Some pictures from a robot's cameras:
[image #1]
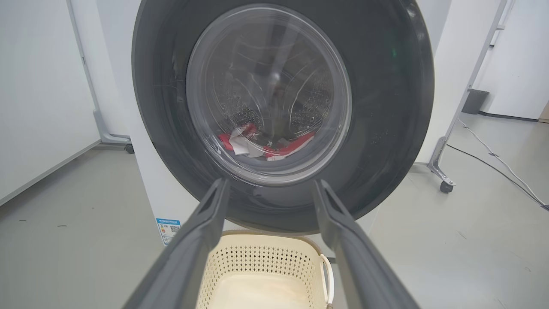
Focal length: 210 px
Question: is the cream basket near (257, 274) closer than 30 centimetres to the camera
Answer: no

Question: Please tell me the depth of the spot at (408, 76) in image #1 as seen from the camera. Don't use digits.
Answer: twenty-four centimetres

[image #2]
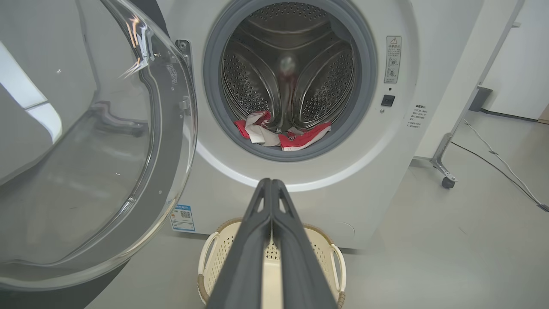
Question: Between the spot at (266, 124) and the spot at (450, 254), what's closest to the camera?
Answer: the spot at (266, 124)

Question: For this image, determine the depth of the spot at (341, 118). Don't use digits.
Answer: forty-four centimetres

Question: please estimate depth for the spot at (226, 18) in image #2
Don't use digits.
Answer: thirty-six centimetres

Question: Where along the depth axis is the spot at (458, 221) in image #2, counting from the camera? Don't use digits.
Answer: eighty-one centimetres

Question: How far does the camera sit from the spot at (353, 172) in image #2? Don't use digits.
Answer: forty-seven centimetres

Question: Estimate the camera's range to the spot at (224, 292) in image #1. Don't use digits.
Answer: fifty-two centimetres

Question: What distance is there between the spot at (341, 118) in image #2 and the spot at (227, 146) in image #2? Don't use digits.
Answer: twenty-six centimetres

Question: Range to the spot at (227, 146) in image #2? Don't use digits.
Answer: forty-seven centimetres

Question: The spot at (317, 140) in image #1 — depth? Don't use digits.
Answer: forty-five centimetres

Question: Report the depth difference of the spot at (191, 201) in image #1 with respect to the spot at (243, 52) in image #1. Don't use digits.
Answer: twelve centimetres

